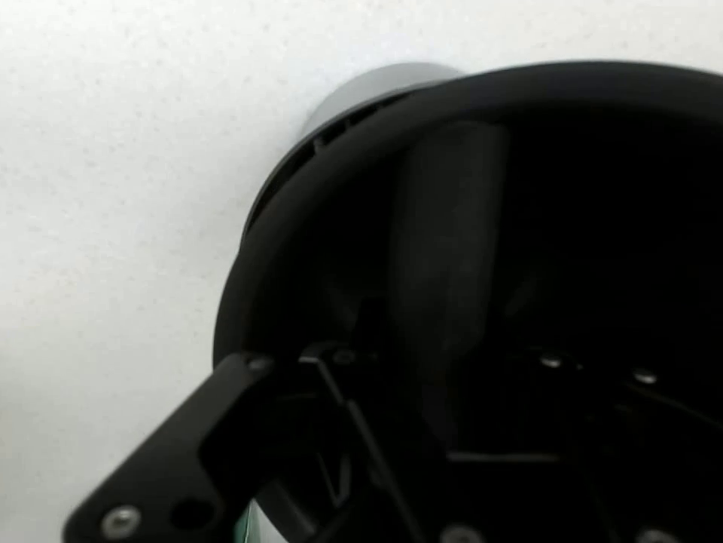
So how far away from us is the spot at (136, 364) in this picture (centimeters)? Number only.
40.2
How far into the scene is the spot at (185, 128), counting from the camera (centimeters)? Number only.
32.5
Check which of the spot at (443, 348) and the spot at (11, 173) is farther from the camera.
spot at (11, 173)
